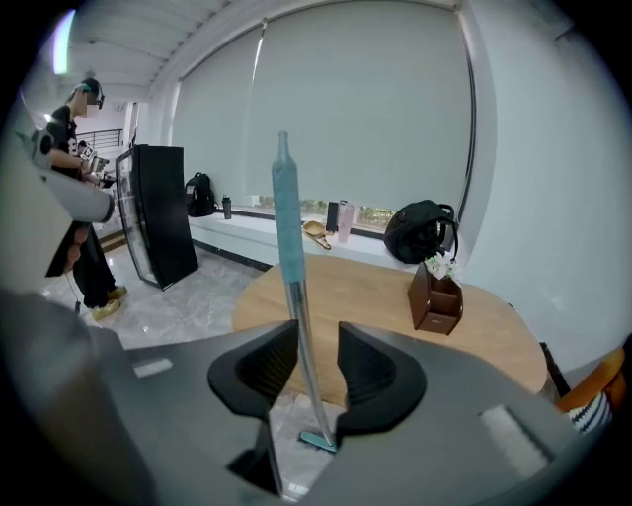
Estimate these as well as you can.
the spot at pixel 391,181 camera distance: 85.9 centimeters
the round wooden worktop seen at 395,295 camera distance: 41.9 centimeters
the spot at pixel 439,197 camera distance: 78.7 centimeters
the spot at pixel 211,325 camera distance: 70.4 centimeters
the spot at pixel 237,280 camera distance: 111.6 centimeters
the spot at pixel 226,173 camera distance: 125.7 centimeters
